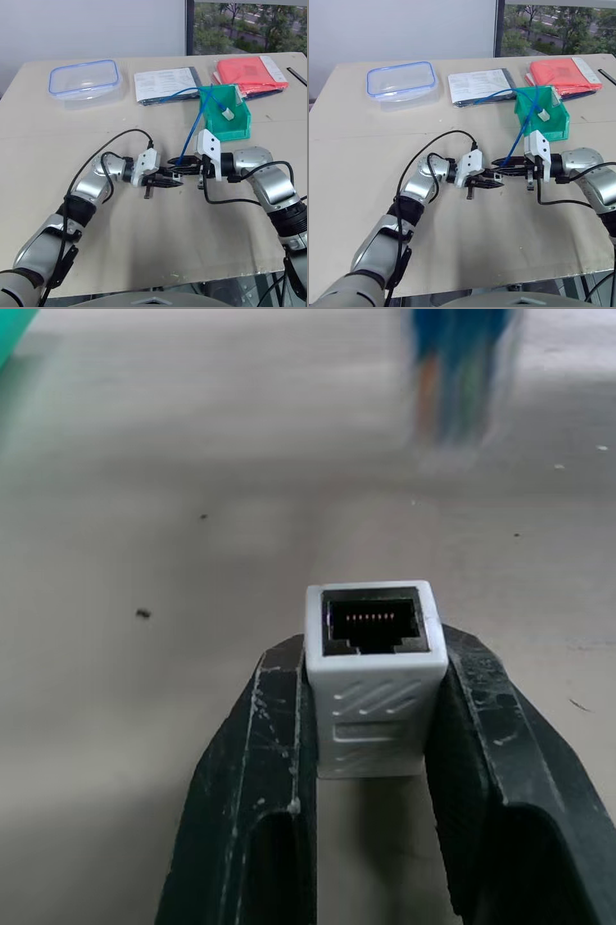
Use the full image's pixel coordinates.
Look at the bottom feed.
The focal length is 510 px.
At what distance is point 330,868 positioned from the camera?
0.261ft

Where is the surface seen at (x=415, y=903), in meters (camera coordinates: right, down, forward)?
(0.017, 0.044, 0.077)

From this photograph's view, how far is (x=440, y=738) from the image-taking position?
7.7 centimetres

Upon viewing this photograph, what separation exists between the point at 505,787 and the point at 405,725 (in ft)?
0.084

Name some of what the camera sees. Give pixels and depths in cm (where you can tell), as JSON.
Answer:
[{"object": "white coupler", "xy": [372, 675], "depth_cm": 7.5}, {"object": "plug", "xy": [459, 374]}]

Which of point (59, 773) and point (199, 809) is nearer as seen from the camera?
point (199, 809)

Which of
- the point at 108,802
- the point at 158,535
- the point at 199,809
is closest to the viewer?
the point at 199,809

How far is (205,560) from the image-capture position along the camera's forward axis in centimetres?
13.3

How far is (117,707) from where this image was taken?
0.336 feet

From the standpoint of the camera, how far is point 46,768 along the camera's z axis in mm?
94

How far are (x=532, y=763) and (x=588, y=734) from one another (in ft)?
0.141

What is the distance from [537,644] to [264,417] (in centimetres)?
12.6

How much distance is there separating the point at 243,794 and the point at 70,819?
0.045 m

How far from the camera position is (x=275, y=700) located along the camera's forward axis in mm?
73

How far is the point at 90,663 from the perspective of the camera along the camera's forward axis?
11.0cm

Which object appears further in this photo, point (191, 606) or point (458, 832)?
point (191, 606)

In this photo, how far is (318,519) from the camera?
0.142 meters

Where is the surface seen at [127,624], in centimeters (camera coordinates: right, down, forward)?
(-4.2, 0.2, 11.8)
